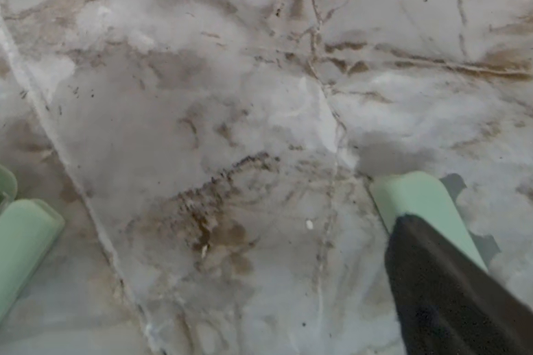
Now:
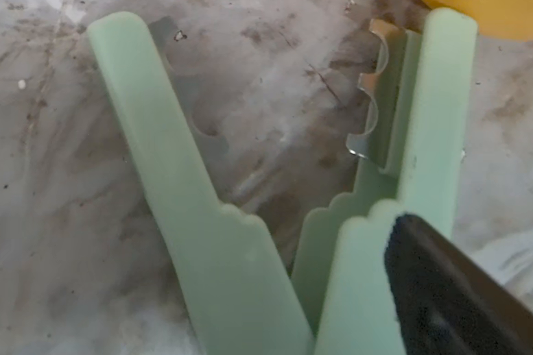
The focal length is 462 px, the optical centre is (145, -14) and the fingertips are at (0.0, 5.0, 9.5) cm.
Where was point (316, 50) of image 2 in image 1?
out of view
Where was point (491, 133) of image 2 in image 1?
out of view
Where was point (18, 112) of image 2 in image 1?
[307, 251]
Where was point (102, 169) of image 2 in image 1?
[392, 318]
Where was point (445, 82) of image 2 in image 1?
out of view
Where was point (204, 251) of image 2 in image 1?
out of view
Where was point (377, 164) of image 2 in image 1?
out of view
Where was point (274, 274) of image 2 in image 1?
out of view
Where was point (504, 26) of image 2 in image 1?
out of view
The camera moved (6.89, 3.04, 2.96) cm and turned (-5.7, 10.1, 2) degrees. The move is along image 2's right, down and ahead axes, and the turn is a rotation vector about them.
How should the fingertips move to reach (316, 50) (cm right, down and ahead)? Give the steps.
In image 1: out of view, so can't triangulate
Depth by eye ≈ 16.1 cm
Right of the camera = (x - centre x) * depth / focal length = (316 - 145) * 16.1 / 462 = 6.0 cm
Down from the camera = (y - centre y) * depth / focal length = (50 - (-14)) * 16.1 / 462 = 2.2 cm
From the fingertips = (right, down, depth) - fingertips = (6.0, 2.2, 16.1) - (0.0, 5.0, 9.5) = (6.0, -2.8, 6.6) cm
Between the fingers? no
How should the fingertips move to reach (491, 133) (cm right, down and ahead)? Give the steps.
In image 1: out of view, so can't triangulate
Depth by eye ≈ 15.9 cm
Right of the camera ≈ 11.9 cm
Down from the camera ≈ 4.7 cm
From the fingertips = (right, down, depth) - fingertips = (11.9, 4.7, 15.9) - (0.0, 5.0, 9.5) = (11.9, -0.3, 6.4) cm
Between the fingers? no
